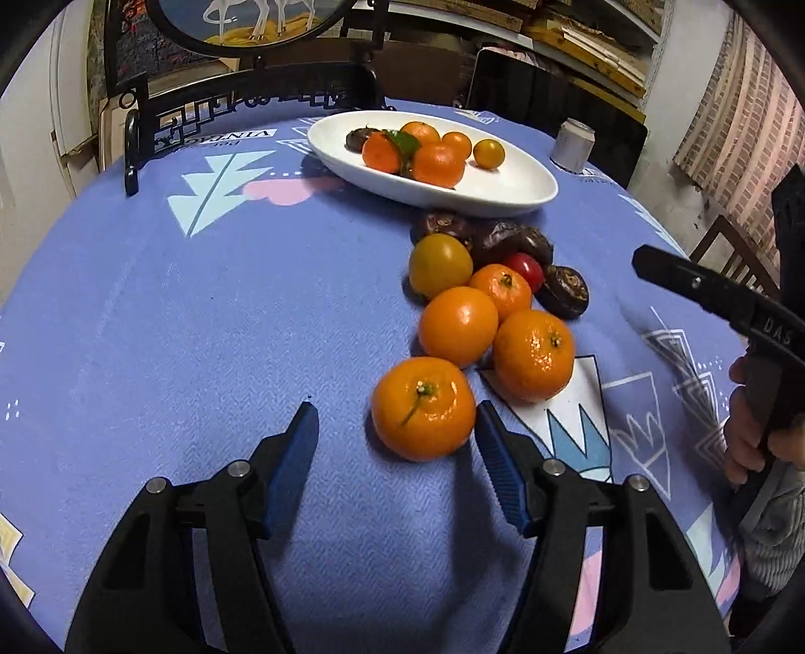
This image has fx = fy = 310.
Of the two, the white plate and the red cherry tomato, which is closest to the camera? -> red cherry tomato
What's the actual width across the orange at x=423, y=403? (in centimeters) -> 4
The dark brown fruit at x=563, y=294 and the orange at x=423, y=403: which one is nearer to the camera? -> orange
